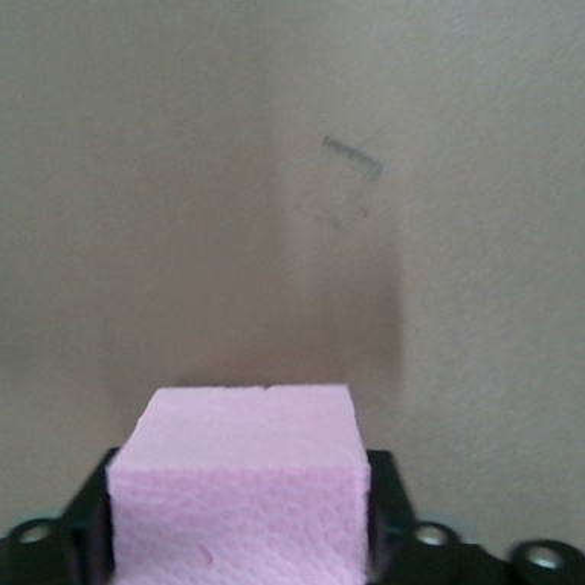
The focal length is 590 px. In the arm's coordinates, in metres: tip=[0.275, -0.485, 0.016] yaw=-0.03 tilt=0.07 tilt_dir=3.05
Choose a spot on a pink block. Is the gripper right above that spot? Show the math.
Pink block: at (239, 489)
Spot straight below the gripper: (248, 499)
Error right in the image ≈ 0.004 m
Error up in the image ≈ 0.020 m
Image right, in the arm's axes = (cos(yaw), sin(yaw)) = (cos(-0.03), sin(-0.03)) = (1.000, -0.030)
Image up, in the arm's axes = (-sin(yaw), cos(yaw)) = (0.030, 1.000)
Move = error right × image right + error up × image up = 0.004 × (1.000, -0.030) + 0.020 × (0.030, 1.000) = (0.005, 0.020) m
Goal = tip + move = (0.275, -0.485) + (0.005, 0.020) = (0.280, -0.465) m
Distance to move = √(0.005² + 0.020²) = 0.021 m
Lined up (within 0.02 m)? 0.021 ≥ 0.02, so no
